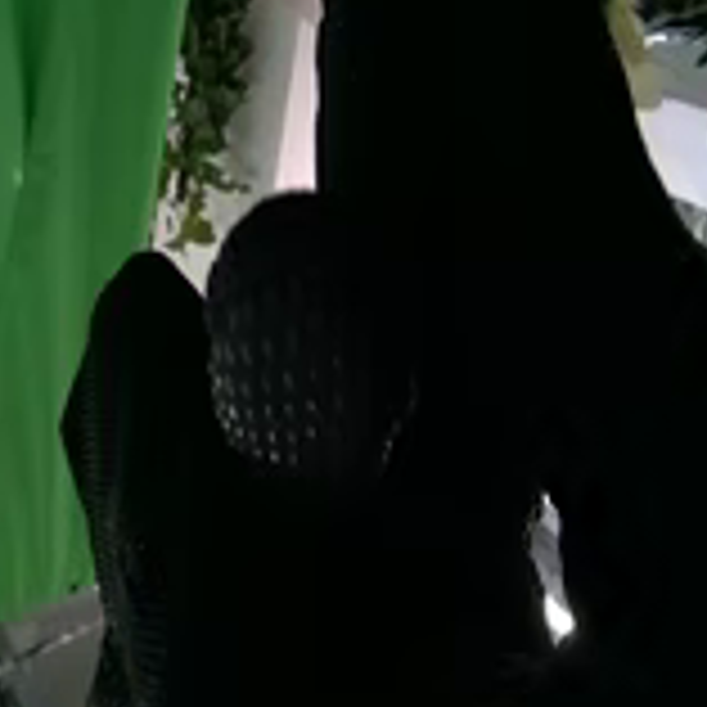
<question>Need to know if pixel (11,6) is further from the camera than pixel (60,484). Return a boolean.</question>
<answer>False</answer>
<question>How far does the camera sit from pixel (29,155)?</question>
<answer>1109 millimetres</answer>
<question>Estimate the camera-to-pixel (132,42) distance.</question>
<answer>1203 millimetres</answer>
